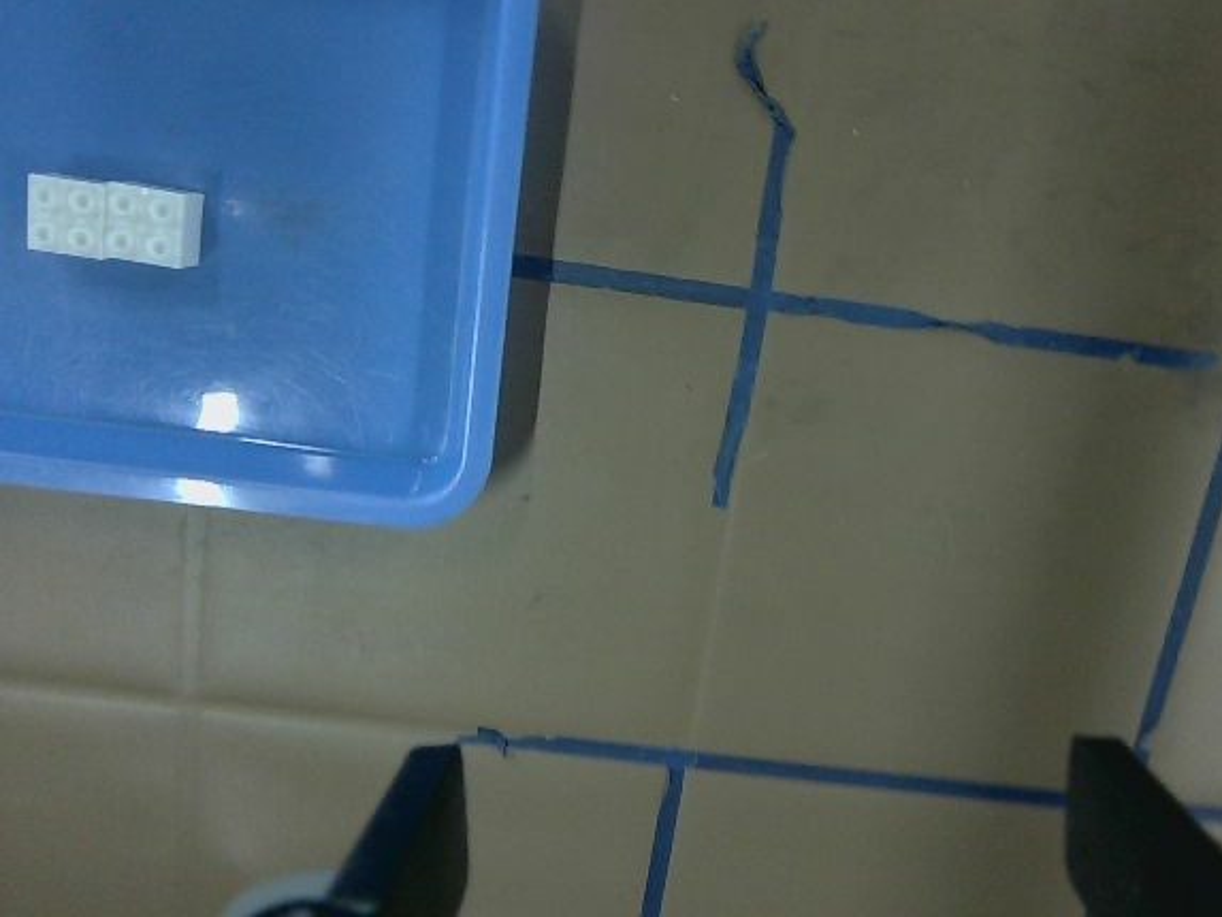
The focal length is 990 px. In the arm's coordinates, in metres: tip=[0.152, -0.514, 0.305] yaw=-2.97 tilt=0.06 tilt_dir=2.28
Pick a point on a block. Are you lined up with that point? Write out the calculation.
Block: at (65, 207)
Where the gripper would land: (692, 420)
Offset right in the image ≈ -0.264 m
Offset up in the image ≈ 0.105 m
Image right, in the arm's axes = (cos(yaw), sin(yaw)) = (cos(-2.97), sin(-2.97)) = (-0.985, -0.171)
Image up, in the arm's axes = (-sin(yaw), cos(yaw)) = (0.171, -0.985)
Move = offset right * image right + offset up * image up = -0.264 * (-0.985, -0.171) + 0.105 * (0.171, -0.985) = (0.278, -0.058) m
Target = tip + move = (0.152, -0.514) + (0.278, -0.058) = (0.430, -0.572) m
Distance to move = sqrt(0.278^2 + (-0.058)^2) = 0.284 m
Lined up (within 0.02 m)? 0.284 >= 0.02, so no
